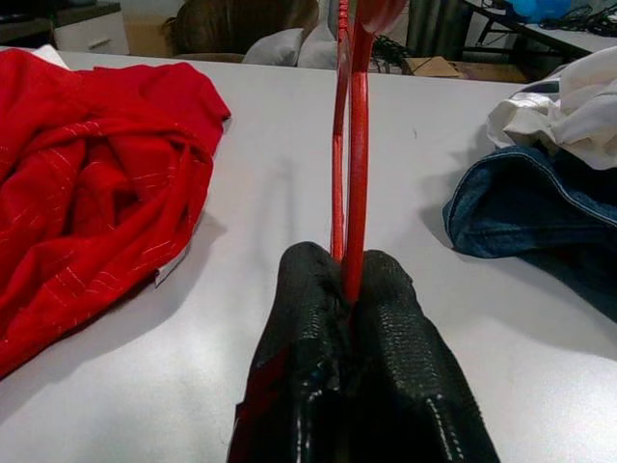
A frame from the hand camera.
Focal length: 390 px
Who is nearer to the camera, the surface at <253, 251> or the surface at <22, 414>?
the surface at <22, 414>

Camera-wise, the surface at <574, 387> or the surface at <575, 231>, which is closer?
the surface at <574, 387>

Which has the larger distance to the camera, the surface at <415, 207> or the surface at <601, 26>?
the surface at <601, 26>

